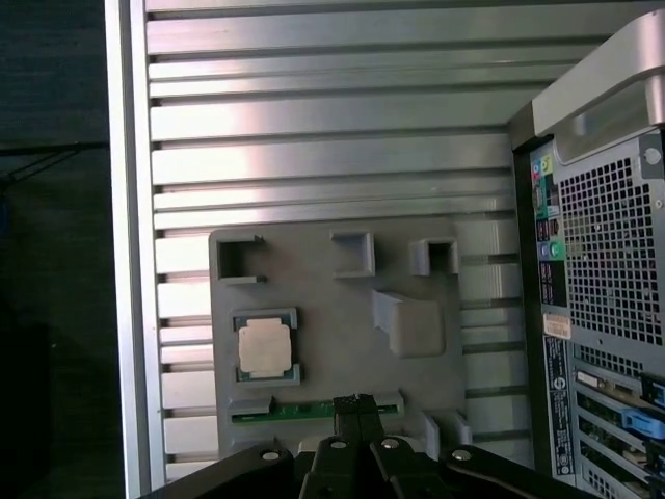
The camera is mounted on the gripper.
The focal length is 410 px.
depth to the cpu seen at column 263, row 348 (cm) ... 34.5
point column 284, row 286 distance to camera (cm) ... 36.2
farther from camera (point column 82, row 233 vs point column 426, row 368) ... point column 82, row 233
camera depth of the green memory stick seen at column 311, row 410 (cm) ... 34.4
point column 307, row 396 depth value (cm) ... 36.0
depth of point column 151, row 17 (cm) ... 37.6
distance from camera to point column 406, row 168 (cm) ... 37.3
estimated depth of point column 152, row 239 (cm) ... 36.8
